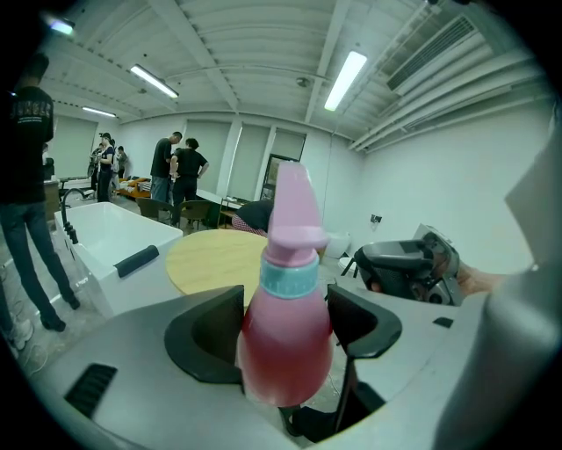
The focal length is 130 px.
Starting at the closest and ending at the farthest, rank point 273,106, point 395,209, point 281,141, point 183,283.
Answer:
point 183,283, point 395,209, point 273,106, point 281,141

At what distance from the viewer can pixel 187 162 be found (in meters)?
1.724

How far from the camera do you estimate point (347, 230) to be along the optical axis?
275.1 centimetres

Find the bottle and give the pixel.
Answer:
(287, 347)

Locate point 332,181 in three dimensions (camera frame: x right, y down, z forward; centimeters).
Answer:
(111.3, -93.0, 277.3)

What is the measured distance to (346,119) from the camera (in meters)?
2.039

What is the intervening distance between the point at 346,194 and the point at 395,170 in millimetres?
1207

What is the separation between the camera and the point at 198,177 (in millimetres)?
2015

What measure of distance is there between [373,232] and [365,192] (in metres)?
0.911

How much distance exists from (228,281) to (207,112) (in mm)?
3901

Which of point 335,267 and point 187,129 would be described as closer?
point 335,267

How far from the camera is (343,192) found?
2.786 metres

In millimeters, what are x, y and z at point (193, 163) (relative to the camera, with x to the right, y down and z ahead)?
(-1430, -959, 1802)

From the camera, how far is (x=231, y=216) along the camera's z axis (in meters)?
2.126

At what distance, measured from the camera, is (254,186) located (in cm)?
302.4

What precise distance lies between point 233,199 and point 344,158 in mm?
2543

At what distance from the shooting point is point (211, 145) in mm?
2763

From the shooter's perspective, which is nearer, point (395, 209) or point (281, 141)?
point (395, 209)
